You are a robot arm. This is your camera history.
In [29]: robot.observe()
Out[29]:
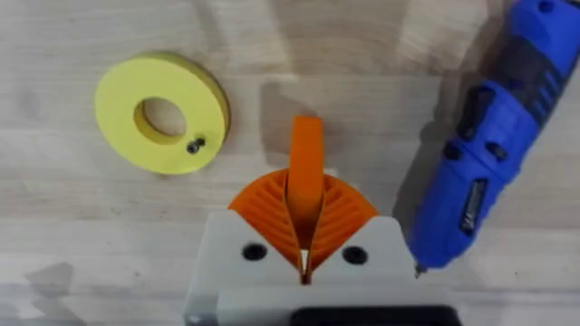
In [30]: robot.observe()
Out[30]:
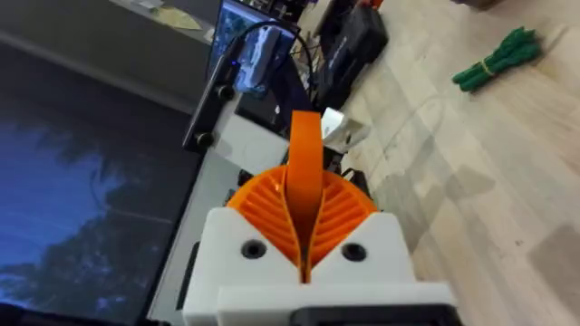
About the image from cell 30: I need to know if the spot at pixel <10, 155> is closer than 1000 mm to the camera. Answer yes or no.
no
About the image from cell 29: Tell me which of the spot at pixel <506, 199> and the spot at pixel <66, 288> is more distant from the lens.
the spot at pixel <66, 288>
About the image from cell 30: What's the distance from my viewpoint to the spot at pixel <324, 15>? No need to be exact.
2417 mm
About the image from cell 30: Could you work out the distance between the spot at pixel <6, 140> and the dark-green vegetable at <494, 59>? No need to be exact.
3370 mm
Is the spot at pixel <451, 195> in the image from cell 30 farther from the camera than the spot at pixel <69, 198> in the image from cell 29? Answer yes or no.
yes
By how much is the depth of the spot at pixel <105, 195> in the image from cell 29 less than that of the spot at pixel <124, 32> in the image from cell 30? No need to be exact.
3011 mm
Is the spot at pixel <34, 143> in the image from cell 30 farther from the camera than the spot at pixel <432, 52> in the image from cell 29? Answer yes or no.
yes
